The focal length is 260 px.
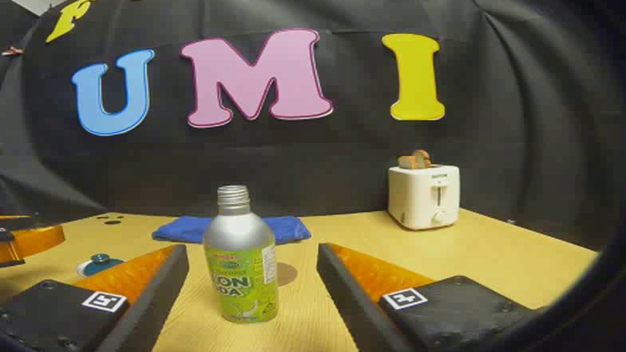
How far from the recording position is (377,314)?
0.08 metres

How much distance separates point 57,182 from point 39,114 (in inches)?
11.04

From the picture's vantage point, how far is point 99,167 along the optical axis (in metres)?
0.60

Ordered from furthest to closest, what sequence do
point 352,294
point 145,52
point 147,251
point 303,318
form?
point 145,52 → point 147,251 → point 303,318 → point 352,294

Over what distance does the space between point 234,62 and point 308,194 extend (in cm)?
42.3

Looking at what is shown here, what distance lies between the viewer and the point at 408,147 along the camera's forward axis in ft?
2.16

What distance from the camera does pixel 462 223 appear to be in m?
0.52

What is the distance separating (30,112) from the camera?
44.6 centimetres

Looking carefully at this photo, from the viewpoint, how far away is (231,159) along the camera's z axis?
0.63 meters

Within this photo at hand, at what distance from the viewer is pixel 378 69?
0.61m

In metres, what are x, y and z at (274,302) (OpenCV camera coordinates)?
(-0.031, 0.145, 0.236)

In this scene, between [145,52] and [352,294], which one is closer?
[352,294]

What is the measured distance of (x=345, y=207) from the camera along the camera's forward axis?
68.8 centimetres

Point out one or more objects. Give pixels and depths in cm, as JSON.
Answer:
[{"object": "green label", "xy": [239, 257], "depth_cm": 20.4}]

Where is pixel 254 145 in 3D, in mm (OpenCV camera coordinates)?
(-142, -86, 630)

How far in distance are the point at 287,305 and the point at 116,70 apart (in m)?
0.80

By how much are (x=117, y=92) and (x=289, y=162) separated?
1.800 ft
